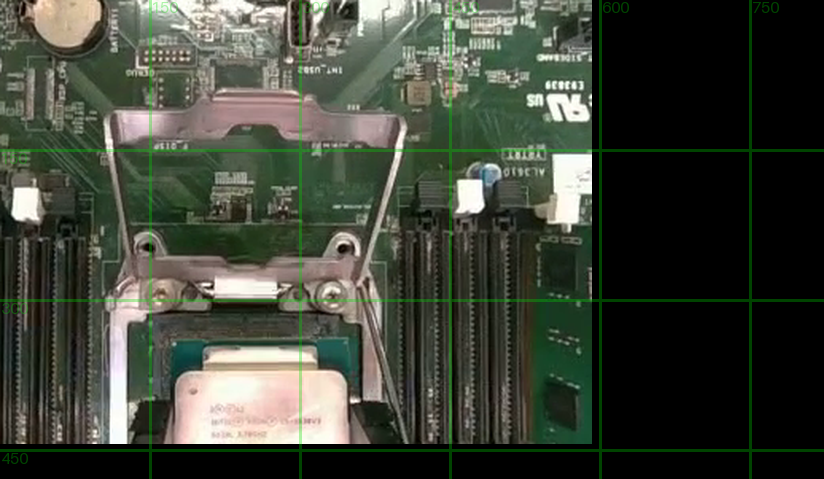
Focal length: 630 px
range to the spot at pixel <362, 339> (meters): 0.182
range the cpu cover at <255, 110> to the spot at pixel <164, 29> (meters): 0.070
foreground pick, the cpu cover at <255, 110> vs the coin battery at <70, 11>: cpu cover
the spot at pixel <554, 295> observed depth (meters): 0.173
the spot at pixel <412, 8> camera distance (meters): 0.184
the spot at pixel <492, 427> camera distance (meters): 0.185
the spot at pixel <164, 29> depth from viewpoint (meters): 0.176
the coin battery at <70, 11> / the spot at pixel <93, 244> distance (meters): 0.066
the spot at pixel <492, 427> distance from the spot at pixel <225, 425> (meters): 0.077
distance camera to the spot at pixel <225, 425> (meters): 0.157
